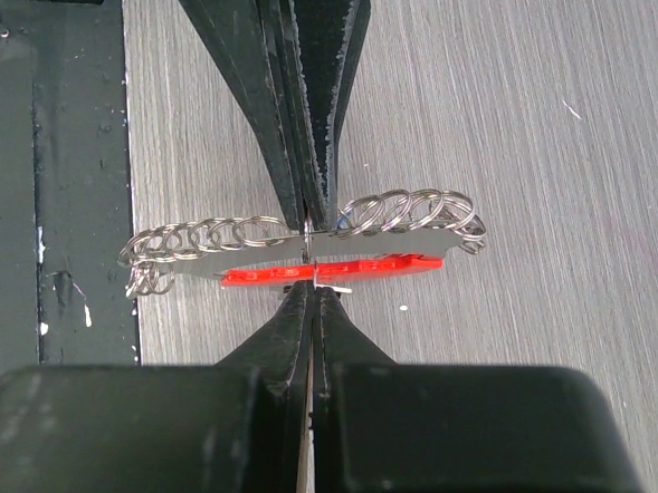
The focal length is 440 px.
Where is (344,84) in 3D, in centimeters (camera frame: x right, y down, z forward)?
(0.4, -4.0, 10.6)

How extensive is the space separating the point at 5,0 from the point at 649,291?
55.5cm

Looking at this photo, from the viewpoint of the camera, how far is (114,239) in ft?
0.968

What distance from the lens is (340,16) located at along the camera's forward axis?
93mm

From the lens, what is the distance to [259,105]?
10.6cm

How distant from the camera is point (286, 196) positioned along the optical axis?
125 millimetres

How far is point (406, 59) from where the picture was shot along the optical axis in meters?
0.362

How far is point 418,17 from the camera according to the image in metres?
0.370

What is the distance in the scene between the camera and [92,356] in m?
0.283

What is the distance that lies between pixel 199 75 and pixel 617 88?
0.373 m

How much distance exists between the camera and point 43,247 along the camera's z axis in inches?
11.19

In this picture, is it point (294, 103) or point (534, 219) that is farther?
point (534, 219)

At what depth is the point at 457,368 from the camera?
0.035 metres

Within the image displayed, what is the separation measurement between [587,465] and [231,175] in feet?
1.013

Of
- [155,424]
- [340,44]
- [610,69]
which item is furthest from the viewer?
[610,69]

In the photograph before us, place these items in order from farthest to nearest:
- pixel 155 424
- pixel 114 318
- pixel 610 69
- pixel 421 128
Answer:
pixel 610 69 → pixel 421 128 → pixel 114 318 → pixel 155 424

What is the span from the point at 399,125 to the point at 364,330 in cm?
16.5

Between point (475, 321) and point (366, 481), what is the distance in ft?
1.099

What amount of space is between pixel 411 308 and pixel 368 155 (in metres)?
0.123

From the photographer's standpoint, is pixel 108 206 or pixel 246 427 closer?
pixel 246 427

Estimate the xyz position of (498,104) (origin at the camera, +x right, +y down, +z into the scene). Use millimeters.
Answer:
(145, -122, 375)

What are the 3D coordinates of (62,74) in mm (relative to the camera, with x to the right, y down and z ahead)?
(-188, -122, 300)

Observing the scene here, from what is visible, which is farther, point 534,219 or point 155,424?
point 534,219
